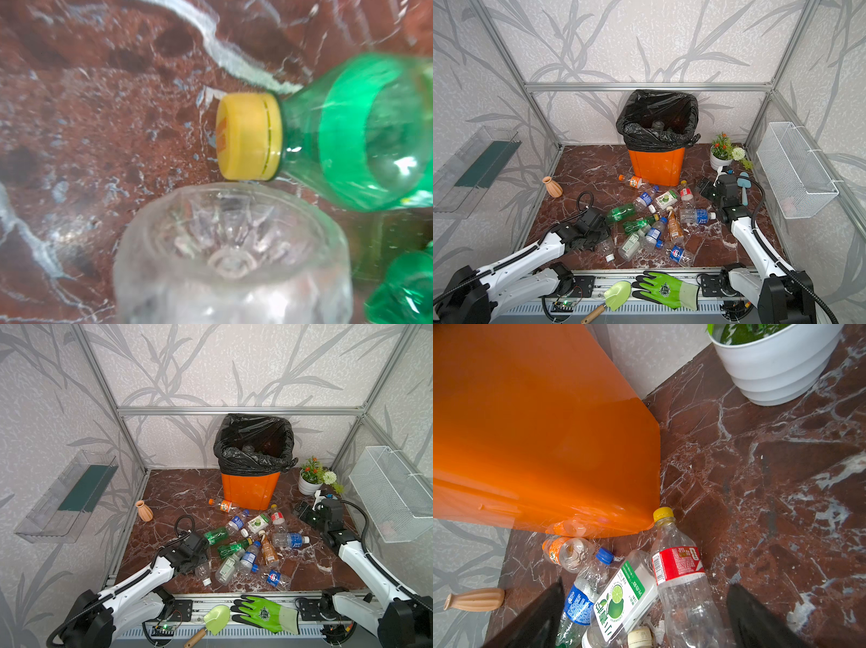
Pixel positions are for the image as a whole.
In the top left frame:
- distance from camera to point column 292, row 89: 126 mm.
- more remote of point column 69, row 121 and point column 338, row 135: Point column 69, row 121.
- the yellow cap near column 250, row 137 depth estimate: 80 mm.
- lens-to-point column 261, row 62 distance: 121 mm.
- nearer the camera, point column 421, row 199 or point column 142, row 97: Point column 421, row 199.
